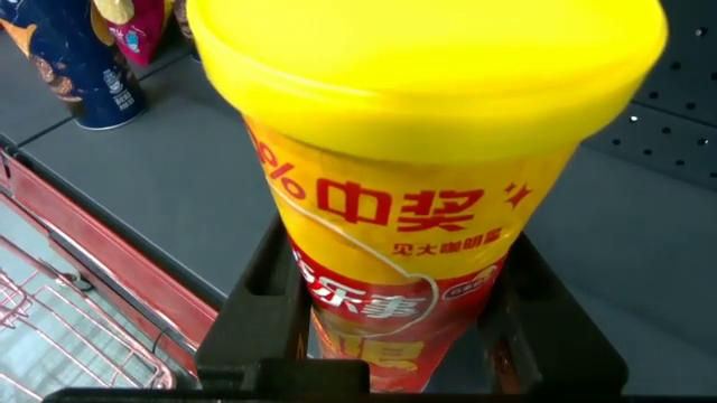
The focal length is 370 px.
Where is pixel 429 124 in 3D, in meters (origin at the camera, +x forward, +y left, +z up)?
(0.041, -0.008, 0.009)

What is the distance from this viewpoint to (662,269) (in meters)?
0.255

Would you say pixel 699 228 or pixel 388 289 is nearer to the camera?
pixel 388 289

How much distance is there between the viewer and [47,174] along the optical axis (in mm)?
293

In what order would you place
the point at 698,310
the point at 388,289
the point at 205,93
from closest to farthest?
the point at 388,289 < the point at 698,310 < the point at 205,93

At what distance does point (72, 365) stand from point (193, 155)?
3.659ft

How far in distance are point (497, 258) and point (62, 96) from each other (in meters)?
0.373

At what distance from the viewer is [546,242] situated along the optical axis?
0.264 metres

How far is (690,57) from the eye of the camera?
0.271 metres

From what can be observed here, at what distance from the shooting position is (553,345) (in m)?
0.071

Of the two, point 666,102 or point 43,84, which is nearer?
point 666,102

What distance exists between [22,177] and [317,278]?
352 mm

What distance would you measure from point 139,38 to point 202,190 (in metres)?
0.220

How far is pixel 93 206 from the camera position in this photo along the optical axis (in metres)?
0.272

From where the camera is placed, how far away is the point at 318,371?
65 millimetres

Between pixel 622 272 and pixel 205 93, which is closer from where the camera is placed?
pixel 622 272

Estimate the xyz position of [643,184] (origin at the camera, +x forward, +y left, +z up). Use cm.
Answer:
(30.6, -23.8, 1.6)

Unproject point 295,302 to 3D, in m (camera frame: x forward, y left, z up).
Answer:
(0.080, 0.014, -0.022)

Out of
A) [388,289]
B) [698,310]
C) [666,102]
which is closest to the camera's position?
[388,289]

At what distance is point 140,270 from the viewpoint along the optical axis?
255 mm

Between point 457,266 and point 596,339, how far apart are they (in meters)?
0.033

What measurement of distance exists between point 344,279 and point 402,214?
0.92 inches

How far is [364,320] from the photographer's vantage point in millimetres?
83
